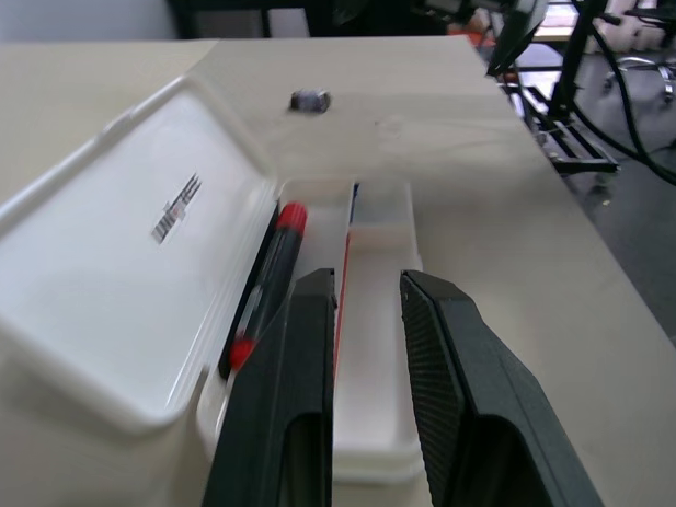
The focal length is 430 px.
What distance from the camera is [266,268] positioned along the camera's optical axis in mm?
237

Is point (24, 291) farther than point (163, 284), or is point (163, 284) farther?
point (163, 284)

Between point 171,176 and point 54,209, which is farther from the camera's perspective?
point 171,176

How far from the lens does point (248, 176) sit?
28.0cm

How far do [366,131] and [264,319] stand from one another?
0.838ft

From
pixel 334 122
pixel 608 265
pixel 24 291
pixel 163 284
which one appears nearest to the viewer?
pixel 24 291

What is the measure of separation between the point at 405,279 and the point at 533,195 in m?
0.26

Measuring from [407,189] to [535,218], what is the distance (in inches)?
3.54

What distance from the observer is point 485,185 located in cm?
32.5

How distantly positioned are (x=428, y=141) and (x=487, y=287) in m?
0.19

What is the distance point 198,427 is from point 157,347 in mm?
36

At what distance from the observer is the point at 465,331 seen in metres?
0.07

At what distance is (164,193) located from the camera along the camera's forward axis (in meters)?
0.21

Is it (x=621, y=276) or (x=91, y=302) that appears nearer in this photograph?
(x=91, y=302)

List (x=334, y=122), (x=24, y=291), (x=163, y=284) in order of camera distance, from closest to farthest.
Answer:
(x=24, y=291), (x=163, y=284), (x=334, y=122)

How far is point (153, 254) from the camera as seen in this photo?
0.612ft

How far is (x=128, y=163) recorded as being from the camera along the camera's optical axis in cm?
19.3

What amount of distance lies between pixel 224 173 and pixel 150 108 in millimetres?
57

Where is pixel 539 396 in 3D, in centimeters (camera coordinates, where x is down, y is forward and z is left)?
(2.1, 6.2, -2.9)

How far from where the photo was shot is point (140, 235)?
0.18m

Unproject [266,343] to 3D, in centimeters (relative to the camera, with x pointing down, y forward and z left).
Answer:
(1.4, 6.9, 1.1)

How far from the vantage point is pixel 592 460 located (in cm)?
16.3

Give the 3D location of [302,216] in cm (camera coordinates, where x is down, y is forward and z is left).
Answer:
(-2.4, 28.0, 2.2)
